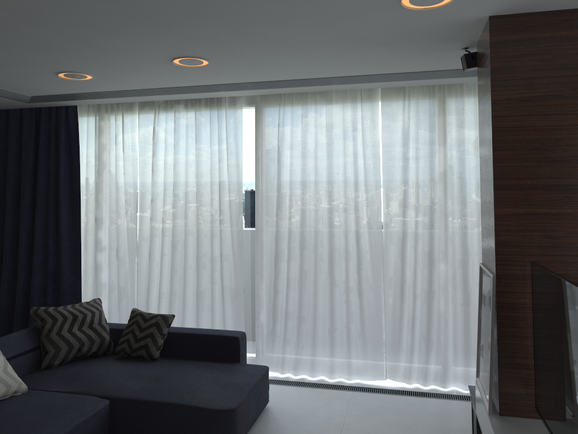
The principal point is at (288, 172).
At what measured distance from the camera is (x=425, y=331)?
421 centimetres

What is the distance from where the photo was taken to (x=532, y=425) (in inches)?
94.6

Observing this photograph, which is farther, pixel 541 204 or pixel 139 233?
pixel 139 233

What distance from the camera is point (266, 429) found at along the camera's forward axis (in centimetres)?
347

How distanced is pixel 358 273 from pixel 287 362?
3.46 ft

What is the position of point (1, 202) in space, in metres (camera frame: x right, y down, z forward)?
(-3.05, 0.31, 5.28)

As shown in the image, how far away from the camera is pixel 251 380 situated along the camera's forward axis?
11.7 feet

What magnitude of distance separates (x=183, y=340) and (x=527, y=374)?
2637mm

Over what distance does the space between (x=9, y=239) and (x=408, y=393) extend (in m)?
4.19

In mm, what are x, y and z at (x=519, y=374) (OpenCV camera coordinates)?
(1156, 1011, 2500)

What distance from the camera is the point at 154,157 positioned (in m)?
4.88

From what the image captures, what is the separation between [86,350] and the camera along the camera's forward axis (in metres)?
3.97

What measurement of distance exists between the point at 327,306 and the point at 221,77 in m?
2.19

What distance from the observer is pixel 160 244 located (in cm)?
493

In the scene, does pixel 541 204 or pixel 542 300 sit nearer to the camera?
pixel 542 300

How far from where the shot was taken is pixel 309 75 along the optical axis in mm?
3875

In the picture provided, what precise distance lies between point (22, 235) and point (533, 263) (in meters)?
4.78

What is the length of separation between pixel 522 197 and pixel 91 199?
13.5 ft

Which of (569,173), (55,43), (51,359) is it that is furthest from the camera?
(51,359)

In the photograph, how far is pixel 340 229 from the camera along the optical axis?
4467mm

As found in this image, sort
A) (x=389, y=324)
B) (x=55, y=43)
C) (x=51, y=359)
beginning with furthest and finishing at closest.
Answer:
(x=389, y=324), (x=51, y=359), (x=55, y=43)

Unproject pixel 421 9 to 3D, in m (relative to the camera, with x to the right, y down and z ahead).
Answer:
(0.67, -0.82, 2.50)

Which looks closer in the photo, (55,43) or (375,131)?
(55,43)
